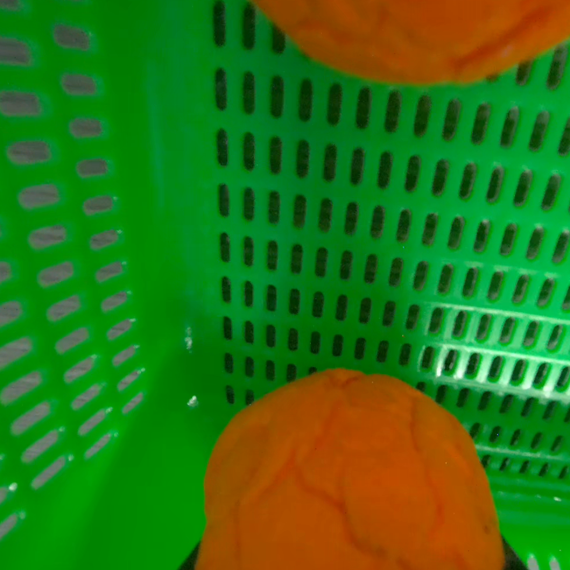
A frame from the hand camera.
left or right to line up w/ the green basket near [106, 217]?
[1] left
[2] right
1
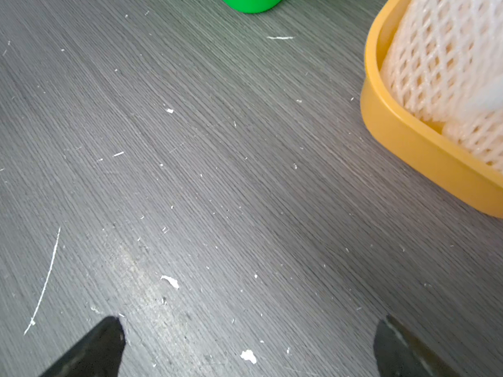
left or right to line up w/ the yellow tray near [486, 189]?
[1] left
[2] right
2
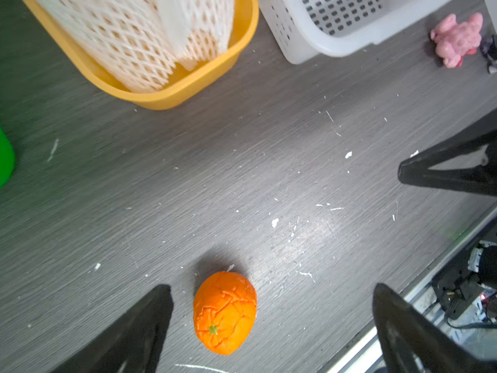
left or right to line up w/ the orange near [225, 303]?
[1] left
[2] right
1
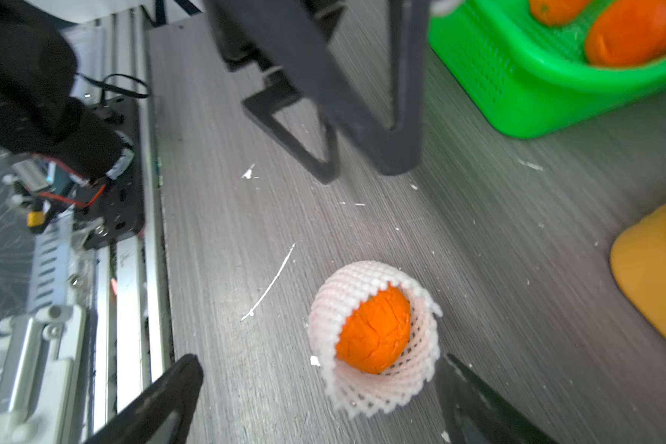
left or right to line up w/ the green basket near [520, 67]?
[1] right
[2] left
1
